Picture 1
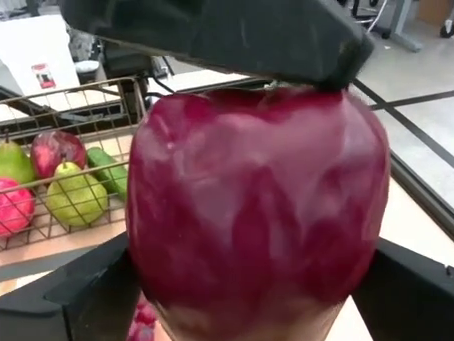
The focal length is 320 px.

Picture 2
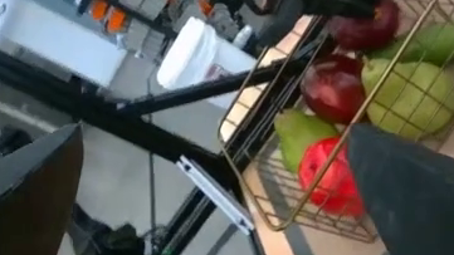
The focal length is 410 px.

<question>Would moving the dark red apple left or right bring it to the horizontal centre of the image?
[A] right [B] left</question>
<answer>B</answer>
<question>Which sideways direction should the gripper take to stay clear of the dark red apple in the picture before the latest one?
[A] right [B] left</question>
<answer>A</answer>
